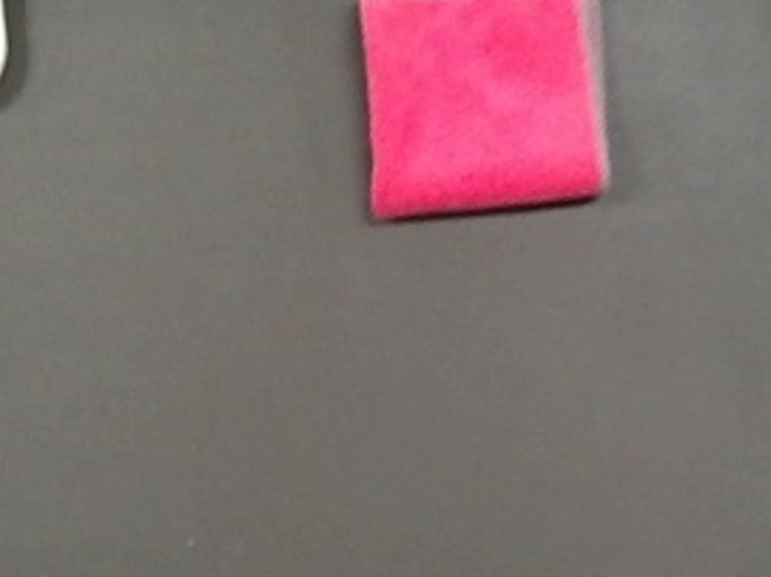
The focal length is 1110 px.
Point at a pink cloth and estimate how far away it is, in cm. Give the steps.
Position in the image: (479, 52)
Edges: (367, 93), (597, 79)
Apparent size = √((597 - 367)² + (93 - 79)²) = 230 px
Real size ≈ 11.6 cm
Depth = focal length · real size / apparent size = 1110 · 11.6 / 230 = 56.0 cm
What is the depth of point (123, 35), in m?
0.573
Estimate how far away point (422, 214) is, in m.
0.579
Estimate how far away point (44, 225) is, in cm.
58.7
